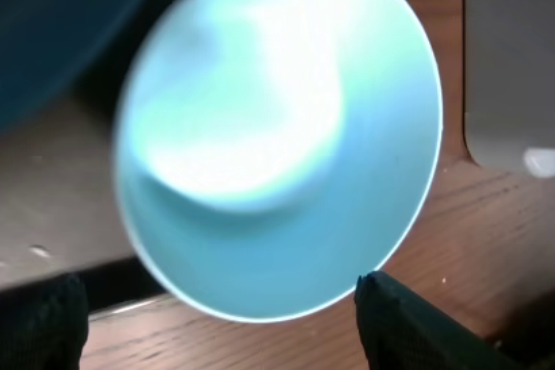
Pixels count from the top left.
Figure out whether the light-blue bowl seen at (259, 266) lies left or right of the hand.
Right
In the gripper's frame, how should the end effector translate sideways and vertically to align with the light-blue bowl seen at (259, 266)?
16 mm right and 44 mm down
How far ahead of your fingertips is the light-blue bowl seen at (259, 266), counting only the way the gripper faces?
58 mm
